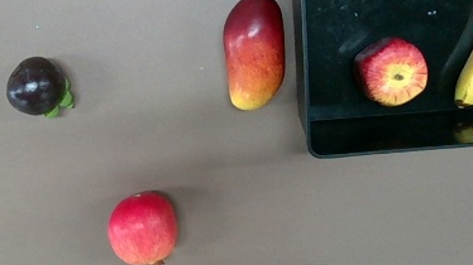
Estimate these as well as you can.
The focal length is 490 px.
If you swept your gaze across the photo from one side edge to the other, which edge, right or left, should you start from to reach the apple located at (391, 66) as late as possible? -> left
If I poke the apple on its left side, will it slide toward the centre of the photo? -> no
